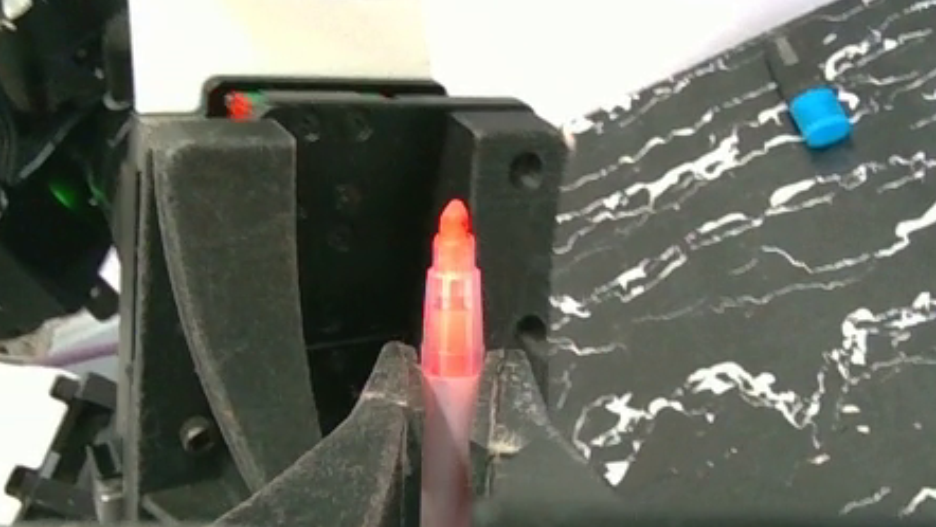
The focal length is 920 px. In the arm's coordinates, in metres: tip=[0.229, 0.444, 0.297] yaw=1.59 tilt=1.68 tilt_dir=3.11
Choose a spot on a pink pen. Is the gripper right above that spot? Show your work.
Pink pen: at (454, 297)
Where the gripper would land: below the image
Gap right in the image ≈ 0.008 m
Gap up in the image ≈ -0.003 m
Image right, in the arm's axes = (cos(yaw), sin(yaw)) = (cos(1.59), sin(1.59)) = (-0.019, 1.000)
Image up, in the arm's axes = (-sin(yaw), cos(yaw)) = (-1.000, -0.019)
Move = gap right × image right + gap up × image up = 0.008 × (-0.019, 1.000) + (-0.003) × (-1.000, -0.019) = (0.003, 0.008) m
Target = tip + move = (0.229, 0.444) + (0.003, 0.008) = (0.232, 0.452) m
Length of the move = √(0.003² + 0.008²) = 0.009 m
Lined up (within 0.02 m)? 0.009 < 0.02, so yes
